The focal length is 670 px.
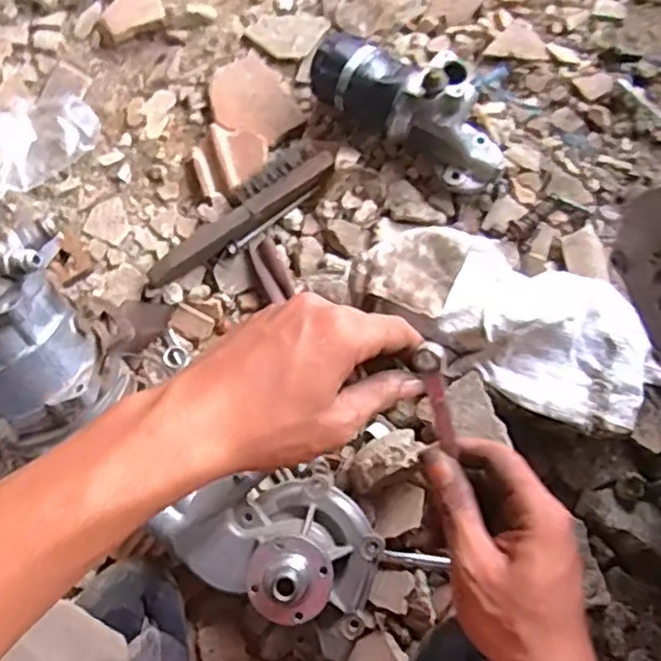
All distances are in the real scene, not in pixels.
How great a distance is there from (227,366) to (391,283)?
1.223ft

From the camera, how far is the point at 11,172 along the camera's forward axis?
2.353 ft

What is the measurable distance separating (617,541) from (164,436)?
0.545 m

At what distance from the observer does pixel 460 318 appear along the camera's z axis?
2.132 ft

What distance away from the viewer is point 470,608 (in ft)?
1.124

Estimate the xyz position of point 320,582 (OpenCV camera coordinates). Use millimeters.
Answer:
(-8, 211, 561)

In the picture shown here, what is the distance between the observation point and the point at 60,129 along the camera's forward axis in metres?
0.767

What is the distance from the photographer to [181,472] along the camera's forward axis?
27.4 centimetres

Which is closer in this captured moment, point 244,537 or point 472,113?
point 244,537

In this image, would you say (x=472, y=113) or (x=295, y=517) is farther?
(x=472, y=113)

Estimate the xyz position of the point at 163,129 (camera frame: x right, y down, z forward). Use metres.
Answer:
(-0.193, -0.233, 0.775)

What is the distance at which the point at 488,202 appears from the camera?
755 millimetres

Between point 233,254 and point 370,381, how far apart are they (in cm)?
42.2

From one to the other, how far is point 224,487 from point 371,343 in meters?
0.371

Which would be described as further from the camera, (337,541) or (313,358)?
(337,541)

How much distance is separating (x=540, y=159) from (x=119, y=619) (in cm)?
65.7

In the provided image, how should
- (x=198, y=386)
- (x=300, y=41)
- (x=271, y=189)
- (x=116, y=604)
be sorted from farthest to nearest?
(x=300, y=41) → (x=271, y=189) → (x=116, y=604) → (x=198, y=386)

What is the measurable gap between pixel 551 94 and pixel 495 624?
0.655 meters

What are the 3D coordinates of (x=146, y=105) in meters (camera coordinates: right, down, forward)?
(-0.214, -0.261, 0.777)

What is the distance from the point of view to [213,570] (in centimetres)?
63.6

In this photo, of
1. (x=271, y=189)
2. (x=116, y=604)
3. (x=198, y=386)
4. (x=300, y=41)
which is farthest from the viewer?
(x=300, y=41)

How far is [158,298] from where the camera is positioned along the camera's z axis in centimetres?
72.1

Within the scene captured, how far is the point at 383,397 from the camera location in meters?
0.337
